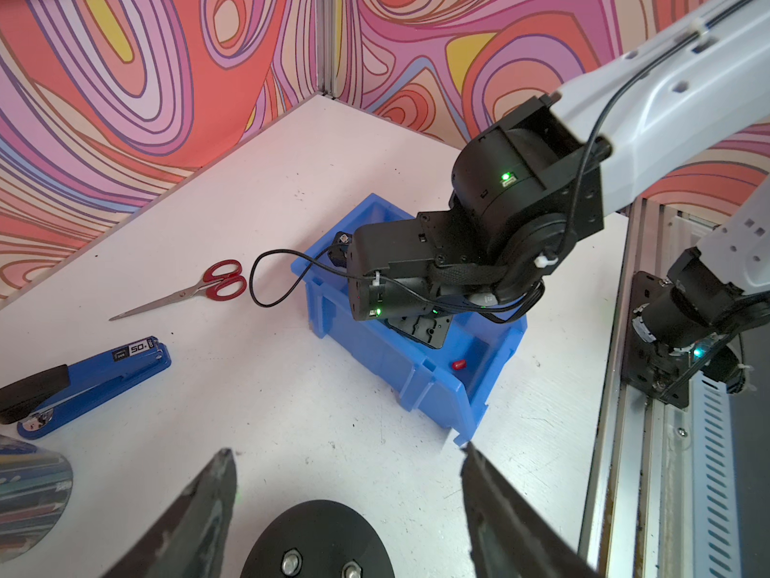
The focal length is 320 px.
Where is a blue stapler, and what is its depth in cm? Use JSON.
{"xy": [44, 400], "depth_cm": 32.5}
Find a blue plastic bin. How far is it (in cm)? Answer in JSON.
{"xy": [448, 394], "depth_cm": 30.0}
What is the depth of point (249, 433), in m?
0.36
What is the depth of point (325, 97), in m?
0.79
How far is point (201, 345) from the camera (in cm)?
41.6
